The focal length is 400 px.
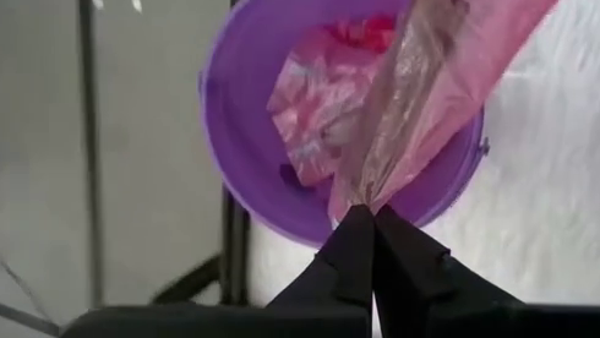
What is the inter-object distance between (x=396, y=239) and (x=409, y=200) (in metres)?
0.12

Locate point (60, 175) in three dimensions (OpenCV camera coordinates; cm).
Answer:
(-95.8, 2.6, 168.3)

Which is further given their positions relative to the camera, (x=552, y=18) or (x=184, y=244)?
(x=184, y=244)

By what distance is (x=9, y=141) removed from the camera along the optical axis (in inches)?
69.25

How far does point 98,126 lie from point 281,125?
1485mm

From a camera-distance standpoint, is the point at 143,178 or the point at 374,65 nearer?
the point at 374,65

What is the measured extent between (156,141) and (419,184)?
1.39m

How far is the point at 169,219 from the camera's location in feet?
4.95

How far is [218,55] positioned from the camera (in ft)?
0.71

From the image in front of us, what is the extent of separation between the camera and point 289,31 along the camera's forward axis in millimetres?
241

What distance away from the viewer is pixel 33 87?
5.377 feet

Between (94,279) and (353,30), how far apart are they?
5.916 feet

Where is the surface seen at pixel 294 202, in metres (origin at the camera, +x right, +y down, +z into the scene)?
(-0.003, 0.020, 0.245)

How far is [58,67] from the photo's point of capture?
5.154ft

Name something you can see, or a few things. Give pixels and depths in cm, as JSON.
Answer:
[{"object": "flat pink-red packet", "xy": [450, 71], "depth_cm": 11.4}, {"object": "small purple bucket", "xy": [235, 82], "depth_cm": 23.7}]

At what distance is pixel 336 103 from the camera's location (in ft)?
0.82

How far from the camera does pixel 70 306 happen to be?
71.98 inches

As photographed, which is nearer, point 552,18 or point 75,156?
point 552,18
